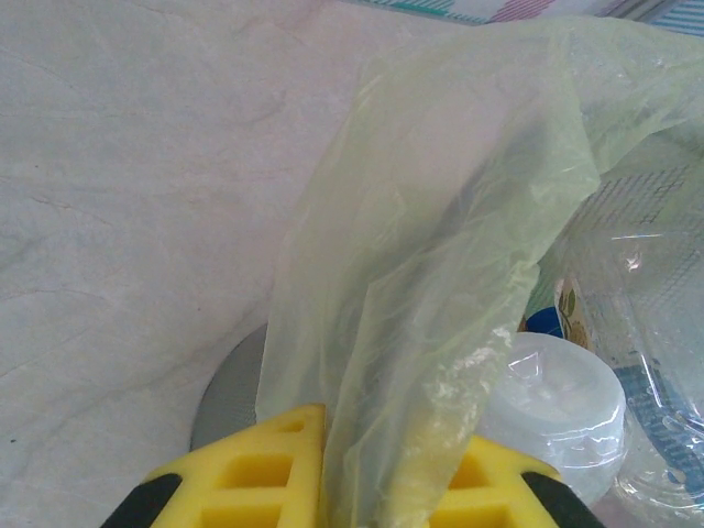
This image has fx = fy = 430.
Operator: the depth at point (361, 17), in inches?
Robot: About 19.3 inches
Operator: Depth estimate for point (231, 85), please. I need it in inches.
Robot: About 15.2 inches
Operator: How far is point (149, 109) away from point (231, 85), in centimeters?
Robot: About 7.9 centimeters
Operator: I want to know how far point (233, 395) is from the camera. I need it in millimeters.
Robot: About 321 millimeters
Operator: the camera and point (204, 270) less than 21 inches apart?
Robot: Yes
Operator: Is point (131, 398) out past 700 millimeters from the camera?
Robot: No
